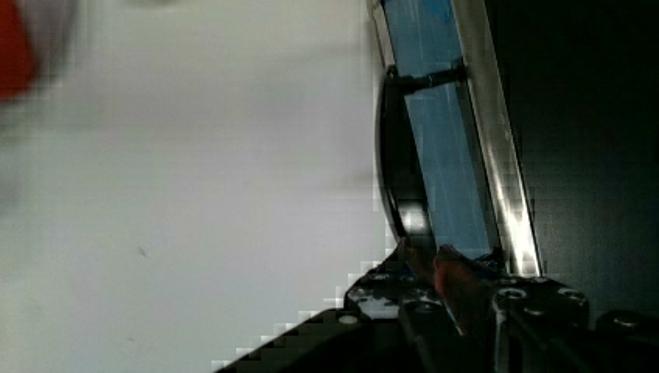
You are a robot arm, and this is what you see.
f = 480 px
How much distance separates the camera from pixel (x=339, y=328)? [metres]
Pixel (x=339, y=328) sits about 0.108 m away.
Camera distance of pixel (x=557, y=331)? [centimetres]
Roughly 10.6 cm from the viewpoint.
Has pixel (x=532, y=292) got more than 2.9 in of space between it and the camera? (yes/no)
yes
